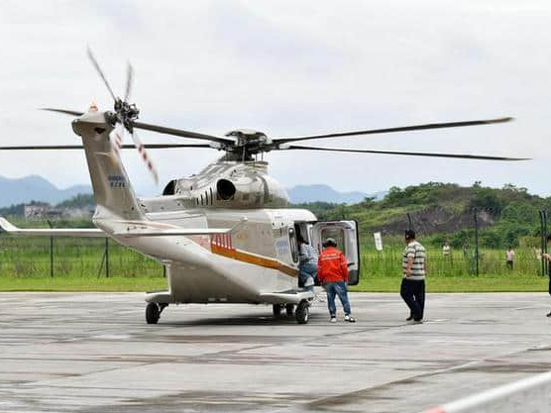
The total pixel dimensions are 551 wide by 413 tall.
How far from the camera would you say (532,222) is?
235 feet

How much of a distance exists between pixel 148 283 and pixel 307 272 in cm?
1700

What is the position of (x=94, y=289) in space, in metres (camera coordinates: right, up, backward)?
(-5.69, -2.62, -39.98)

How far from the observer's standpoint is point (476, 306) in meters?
28.5

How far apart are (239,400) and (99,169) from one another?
9999mm

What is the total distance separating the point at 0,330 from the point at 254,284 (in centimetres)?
483

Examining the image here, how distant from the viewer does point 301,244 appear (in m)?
26.8

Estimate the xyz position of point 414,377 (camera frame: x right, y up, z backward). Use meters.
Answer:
(1.60, -1.98, -14.67)

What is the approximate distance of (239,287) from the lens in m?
24.0

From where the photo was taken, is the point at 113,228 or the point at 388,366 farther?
the point at 113,228

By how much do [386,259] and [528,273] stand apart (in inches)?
265

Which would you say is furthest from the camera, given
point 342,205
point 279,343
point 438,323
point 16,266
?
point 342,205

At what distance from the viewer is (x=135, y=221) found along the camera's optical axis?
2246 cm

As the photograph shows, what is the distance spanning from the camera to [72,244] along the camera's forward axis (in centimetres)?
6191

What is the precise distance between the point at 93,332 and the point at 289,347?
510cm

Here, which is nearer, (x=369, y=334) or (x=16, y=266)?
(x=369, y=334)

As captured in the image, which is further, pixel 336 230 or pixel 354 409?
pixel 336 230

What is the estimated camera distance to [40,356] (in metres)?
18.2

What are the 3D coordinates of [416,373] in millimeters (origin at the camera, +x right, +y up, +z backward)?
(1675, -1986, -15094)

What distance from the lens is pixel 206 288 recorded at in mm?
23942

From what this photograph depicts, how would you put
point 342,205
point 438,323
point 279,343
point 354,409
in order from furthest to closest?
point 342,205 → point 438,323 → point 279,343 → point 354,409

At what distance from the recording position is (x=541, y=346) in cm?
1846

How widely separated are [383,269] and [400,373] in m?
30.8
